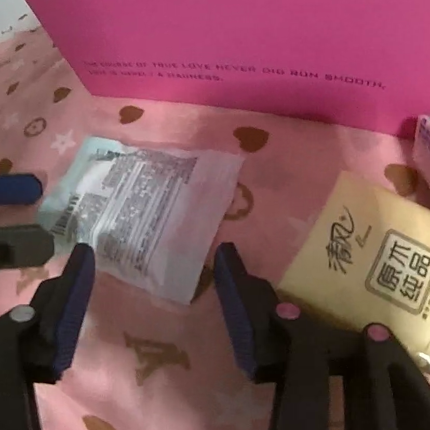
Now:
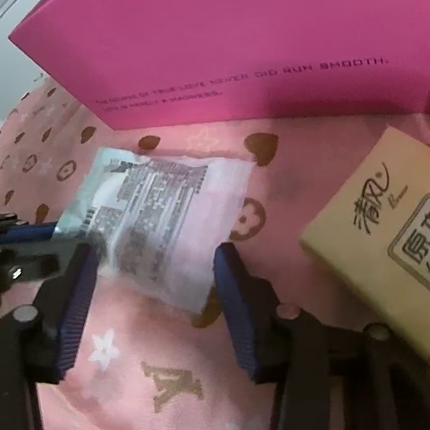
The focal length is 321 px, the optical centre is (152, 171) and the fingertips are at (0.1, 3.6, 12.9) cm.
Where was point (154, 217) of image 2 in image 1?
[141, 204]
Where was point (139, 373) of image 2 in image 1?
[120, 344]
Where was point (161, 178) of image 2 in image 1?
[149, 167]
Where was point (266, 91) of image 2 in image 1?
[265, 88]
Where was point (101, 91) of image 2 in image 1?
[94, 53]
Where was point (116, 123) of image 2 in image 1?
[98, 88]
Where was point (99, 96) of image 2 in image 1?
[90, 58]
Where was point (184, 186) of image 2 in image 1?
[173, 176]
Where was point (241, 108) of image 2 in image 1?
[234, 97]
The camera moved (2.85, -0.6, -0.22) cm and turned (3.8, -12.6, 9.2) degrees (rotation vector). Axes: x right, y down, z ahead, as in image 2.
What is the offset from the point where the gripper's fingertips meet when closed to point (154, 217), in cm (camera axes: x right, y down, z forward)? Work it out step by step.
Same point in image 1: (141, 204)
Lens distortion: small
With the camera's turn undone = (141, 204) rotated by (-3.8, 12.6, -9.2) degrees = (220, 222)
Parallax in x = 220 - 154 = 66 px
Pixels from centre = 220 - 152 = 68 px
Depth = (focal length · move right - pixels from centre · move ahead) / parallax = (321 · 2.85 - 68 · (-0.22)) / 66 = (914.85 - (-14.96)) / 66 = 929.81 / 66 = 14.1 cm
Right of the camera = (x - centre x) · depth / focal length = (154 - 152) · 14.1 / 321 = 0.1 cm
Down from the camera = (y - centre y) · depth / focal length = (217 - 171) · 14.1 / 321 = 2.0 cm
From the fingertips = (right, down, depth) - fingertips = (0.1, 2.0, 14.1) - (0.1, 3.6, 12.9) = (0.0, -1.6, 1.2) cm
Between the fingers? no
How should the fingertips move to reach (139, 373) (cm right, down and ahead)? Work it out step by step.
Same point in image 1: (120, 344)
Lens distortion: large, but it mostly cancels out here
With the camera's turn undone = (120, 344) rotated by (-3.8, 12.6, -9.2) degrees = (222, 372)
Parallax in x = 222 - 139 = 83 px
Pixels from centre = 222 - 152 = 70 px
Depth = (focal length · move right - pixels from centre · move ahead) / parallax = (321 · 2.85 - 70 · (-0.22)) / 83 = (914.85 - (-15.4)) / 83 = 930.25 / 83 = 11.2 cm
Right of the camera ≈ -0.5 cm
Down from the camera ≈ 8.3 cm
From the fingertips = (right, down, depth) - fingertips = (-0.5, 8.3, 11.2) - (0.1, 3.6, 12.9) = (-0.6, 4.7, -1.7) cm
Between the fingers? no
